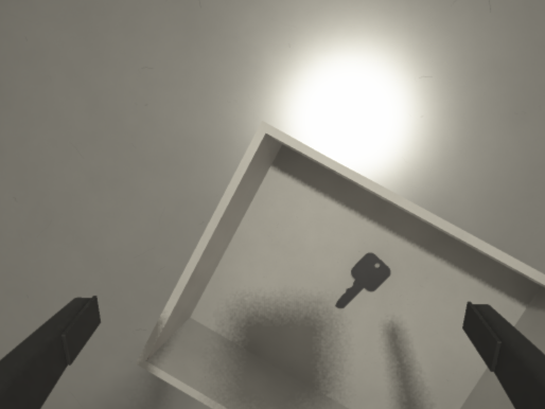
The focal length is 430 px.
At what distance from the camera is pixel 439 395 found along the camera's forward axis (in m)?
0.311

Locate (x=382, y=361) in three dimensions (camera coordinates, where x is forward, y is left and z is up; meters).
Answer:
(0.315, -0.083, -0.119)

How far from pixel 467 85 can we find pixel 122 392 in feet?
1.165

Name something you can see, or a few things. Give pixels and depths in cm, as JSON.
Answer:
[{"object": "bin", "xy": [372, 351], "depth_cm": 31.6}, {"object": "key", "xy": [365, 278], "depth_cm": 31.0}]

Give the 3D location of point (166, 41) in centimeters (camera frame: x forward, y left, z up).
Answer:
(32.5, 7.8, 12.1)

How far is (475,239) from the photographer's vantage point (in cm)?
22.4

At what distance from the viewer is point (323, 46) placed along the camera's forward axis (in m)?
0.310

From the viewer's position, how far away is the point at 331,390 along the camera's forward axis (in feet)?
1.056

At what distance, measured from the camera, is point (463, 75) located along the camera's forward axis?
0.978 ft

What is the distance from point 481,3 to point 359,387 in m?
0.288

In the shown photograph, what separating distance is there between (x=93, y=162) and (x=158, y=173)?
0.173 feet

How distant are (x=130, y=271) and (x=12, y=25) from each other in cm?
21.1

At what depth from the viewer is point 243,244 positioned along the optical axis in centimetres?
32.4

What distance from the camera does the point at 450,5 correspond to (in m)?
0.297

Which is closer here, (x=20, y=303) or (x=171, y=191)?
(x=171, y=191)

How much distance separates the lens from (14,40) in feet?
1.121
